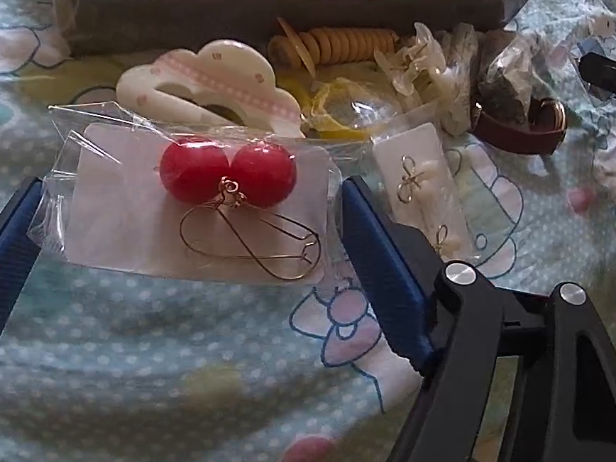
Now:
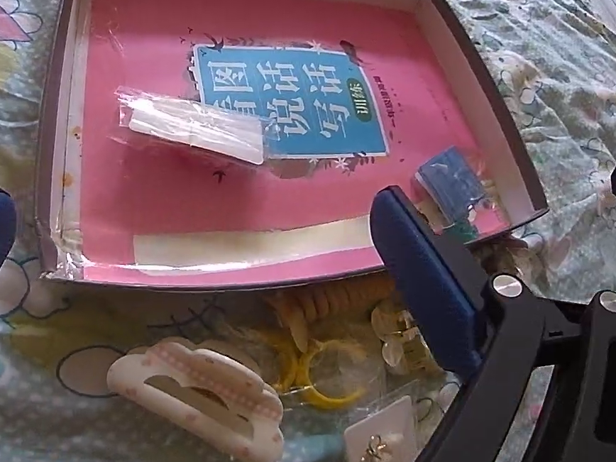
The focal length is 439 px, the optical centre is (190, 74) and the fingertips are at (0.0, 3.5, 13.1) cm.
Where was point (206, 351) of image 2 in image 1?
[214, 46]
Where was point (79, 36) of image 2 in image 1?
out of view
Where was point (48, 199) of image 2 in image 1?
out of view
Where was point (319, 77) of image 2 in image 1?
out of view
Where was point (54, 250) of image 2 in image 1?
out of view
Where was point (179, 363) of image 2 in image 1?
[187, 69]
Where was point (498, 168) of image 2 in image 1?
out of view
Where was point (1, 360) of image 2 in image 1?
[10, 106]
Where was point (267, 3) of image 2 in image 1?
out of view
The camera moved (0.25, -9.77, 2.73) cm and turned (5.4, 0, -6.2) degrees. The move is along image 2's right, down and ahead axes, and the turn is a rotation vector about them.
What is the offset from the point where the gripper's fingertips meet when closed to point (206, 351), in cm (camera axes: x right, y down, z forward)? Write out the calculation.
Same point in image 1: (214, 46)
Lens distortion: too large to triangulate
Estimated depth ≈ 13.9 cm
Right of the camera ≈ 0.6 cm
Down from the camera ≈ 10.3 cm
From the fingertips = (right, down, depth) − fingertips = (0.6, 10.3, 13.9) − (0.0, 3.5, 13.1) = (0.6, 6.8, 0.8) cm
If I closed now, would that point be between the fingertips? no
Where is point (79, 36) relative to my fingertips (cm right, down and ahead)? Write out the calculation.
Same point in image 1: out of view, so can't triangulate
Estimated depth ≈ 27.0 cm
Right of the camera ≈ -7.0 cm
Down from the camera ≈ -2.4 cm
From the fingertips = (right, down, depth) − fingertips = (-7.0, -2.4, 27.0) − (0.0, 3.5, 13.1) = (-7.0, -5.9, 13.9) cm
If I closed now, would that point be between the fingertips? no
